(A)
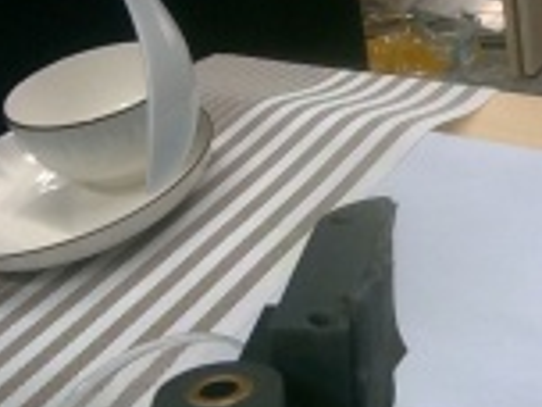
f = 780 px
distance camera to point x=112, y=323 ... 17 in
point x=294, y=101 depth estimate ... 24 in
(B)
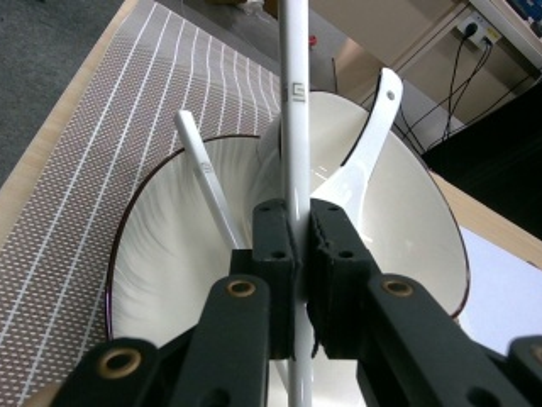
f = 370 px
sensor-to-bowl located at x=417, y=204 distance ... 8 in
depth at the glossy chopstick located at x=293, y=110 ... 4 in
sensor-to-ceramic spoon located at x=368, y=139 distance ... 8 in
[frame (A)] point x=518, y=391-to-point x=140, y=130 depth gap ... 7 in
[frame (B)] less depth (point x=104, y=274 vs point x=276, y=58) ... point x=104, y=274
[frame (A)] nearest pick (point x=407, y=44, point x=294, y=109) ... point x=294, y=109
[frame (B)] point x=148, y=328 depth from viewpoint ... 5 in
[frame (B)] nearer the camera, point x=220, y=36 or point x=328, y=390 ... point x=328, y=390
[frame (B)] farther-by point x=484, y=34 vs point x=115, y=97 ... 48 in
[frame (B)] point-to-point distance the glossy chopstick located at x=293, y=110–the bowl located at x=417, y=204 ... 5 in
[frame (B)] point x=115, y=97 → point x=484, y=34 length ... 64 in
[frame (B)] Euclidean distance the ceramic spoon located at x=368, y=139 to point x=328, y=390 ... 5 in
